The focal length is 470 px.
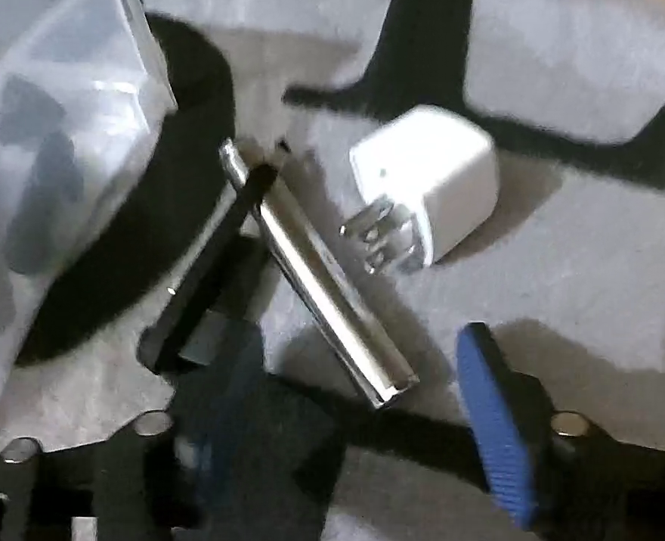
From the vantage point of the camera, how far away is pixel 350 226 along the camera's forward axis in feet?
0.444

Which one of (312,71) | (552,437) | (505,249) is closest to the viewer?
(552,437)

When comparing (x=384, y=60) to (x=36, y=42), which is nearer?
(x=36, y=42)

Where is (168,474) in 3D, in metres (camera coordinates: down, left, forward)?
(0.036, 0.029, 0.074)

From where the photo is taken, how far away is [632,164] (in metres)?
0.152

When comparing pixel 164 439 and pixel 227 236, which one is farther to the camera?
pixel 227 236

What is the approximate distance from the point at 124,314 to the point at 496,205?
124mm

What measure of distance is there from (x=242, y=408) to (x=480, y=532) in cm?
7.1

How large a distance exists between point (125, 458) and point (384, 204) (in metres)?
0.094

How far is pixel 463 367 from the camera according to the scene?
0.363 ft

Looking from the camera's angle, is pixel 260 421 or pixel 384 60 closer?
pixel 260 421

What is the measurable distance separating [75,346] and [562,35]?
9.49 inches

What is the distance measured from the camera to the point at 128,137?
176mm

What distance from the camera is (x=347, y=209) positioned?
0.506ft

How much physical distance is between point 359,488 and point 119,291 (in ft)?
0.324

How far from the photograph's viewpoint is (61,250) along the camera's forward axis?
153mm

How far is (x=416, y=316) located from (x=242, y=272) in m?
0.056

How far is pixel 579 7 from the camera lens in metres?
0.180

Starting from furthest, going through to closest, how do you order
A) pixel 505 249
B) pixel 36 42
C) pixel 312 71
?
pixel 312 71 → pixel 505 249 → pixel 36 42

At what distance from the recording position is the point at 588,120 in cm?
16.3

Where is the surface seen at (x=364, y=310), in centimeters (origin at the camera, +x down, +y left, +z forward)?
(1.1, -0.9, 12.9)

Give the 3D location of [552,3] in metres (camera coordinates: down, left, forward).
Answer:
(-0.131, -0.109, 0.186)

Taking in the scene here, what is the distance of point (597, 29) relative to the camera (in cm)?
17.5
